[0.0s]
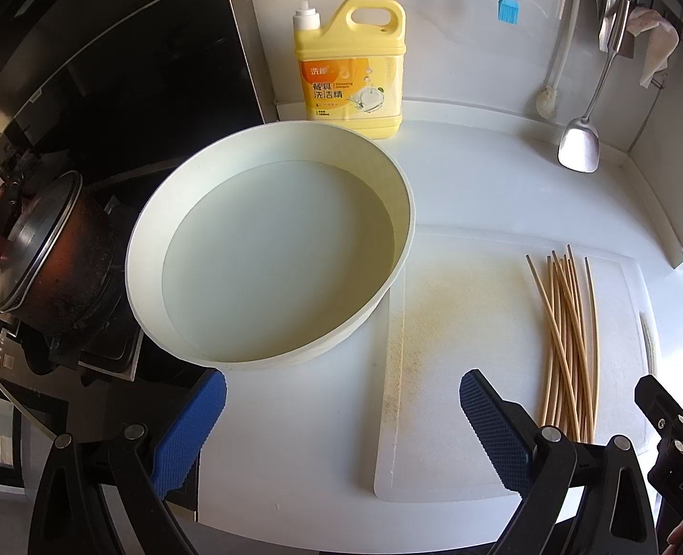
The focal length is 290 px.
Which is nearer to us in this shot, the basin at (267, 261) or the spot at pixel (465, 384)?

The spot at pixel (465, 384)

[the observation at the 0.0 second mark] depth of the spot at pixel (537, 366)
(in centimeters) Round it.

22 cm

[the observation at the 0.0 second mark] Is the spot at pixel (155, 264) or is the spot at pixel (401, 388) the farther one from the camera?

The spot at pixel (155, 264)

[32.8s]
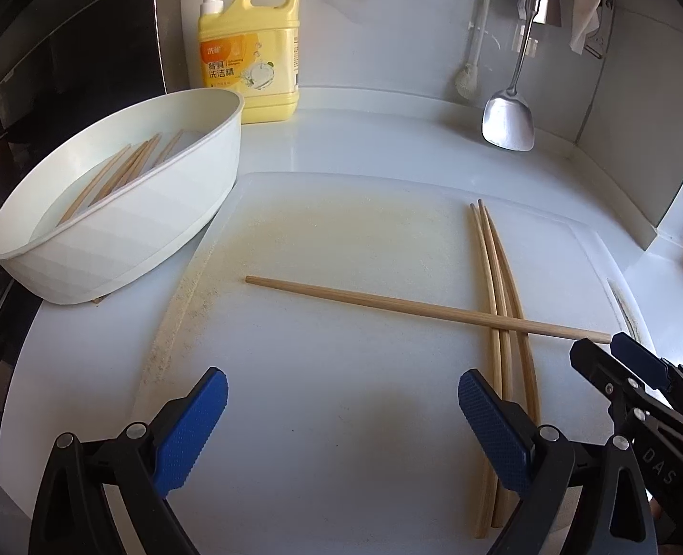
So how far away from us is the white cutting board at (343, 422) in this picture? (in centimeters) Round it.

12 cm

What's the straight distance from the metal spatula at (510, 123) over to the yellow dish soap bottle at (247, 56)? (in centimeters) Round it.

38 cm

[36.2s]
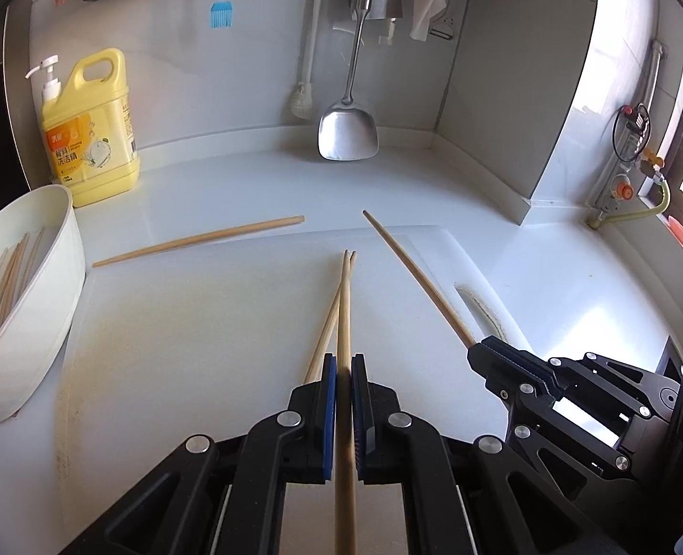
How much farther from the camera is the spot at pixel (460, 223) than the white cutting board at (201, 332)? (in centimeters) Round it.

17 cm

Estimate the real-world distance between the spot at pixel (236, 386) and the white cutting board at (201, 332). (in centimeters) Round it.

5 cm

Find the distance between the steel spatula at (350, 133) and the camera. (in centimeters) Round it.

40 cm

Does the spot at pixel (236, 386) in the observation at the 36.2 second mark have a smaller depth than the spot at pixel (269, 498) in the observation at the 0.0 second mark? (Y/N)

Y

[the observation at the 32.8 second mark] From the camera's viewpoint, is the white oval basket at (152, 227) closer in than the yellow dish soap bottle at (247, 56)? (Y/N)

Y

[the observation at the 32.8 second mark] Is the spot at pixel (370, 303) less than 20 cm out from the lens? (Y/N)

Y

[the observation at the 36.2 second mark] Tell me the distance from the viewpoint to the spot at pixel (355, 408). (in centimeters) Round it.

8 cm

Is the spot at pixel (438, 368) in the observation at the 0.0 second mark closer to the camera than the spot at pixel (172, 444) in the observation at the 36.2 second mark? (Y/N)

N

